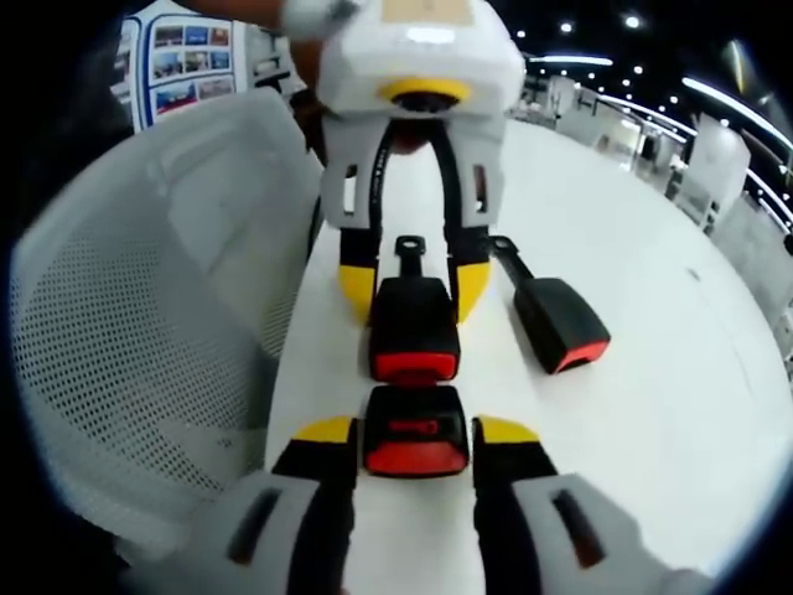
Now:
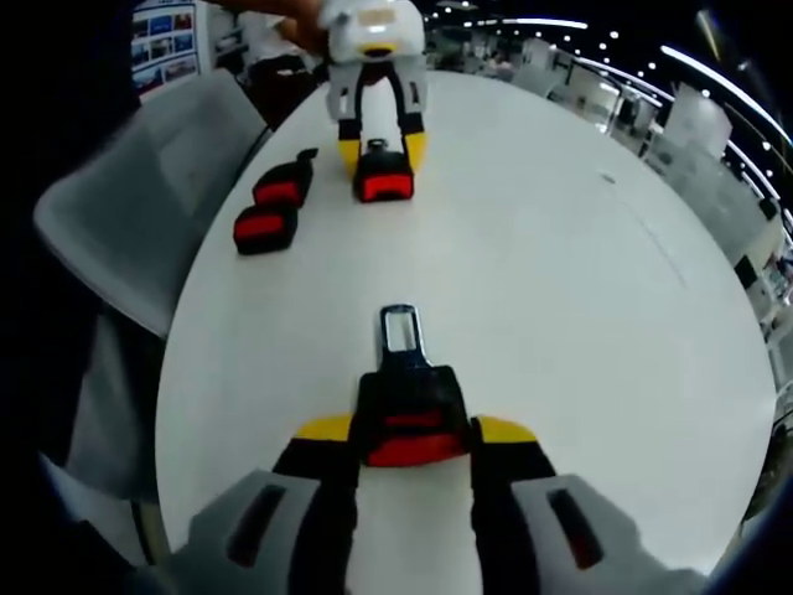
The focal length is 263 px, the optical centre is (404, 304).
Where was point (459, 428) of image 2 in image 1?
on the gripper
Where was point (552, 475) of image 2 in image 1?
on the gripper
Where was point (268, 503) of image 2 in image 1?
on the gripper
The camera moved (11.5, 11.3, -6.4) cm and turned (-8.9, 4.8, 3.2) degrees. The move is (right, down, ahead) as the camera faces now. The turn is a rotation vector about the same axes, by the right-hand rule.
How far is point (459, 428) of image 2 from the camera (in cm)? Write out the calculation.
Same point in image 1: it moves with the camera, so can't triangulate
Depth by eye ≈ 10.5 cm
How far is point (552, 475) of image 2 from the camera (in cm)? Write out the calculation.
Same point in image 1: it moves with the camera, so can't triangulate
Depth by eye ≈ 5.7 cm
